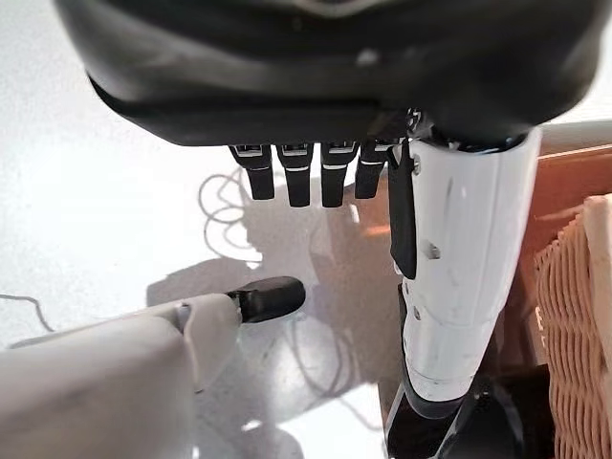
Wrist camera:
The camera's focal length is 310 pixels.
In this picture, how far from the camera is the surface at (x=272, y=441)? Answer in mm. Looks like 469 millimeters.
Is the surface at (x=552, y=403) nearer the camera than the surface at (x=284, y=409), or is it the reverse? Should be the surface at (x=552, y=403).
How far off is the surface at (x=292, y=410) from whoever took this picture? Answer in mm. Maybe 482 millimeters.
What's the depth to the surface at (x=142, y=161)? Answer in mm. It's roughly 524 millimeters from the lens.
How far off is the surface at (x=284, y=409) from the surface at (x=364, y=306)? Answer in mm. They're about 206 millimeters apart.
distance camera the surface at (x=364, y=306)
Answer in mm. The camera is 533 millimeters from the surface at (x=364, y=306).
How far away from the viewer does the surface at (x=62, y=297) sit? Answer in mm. Looks like 466 millimeters.
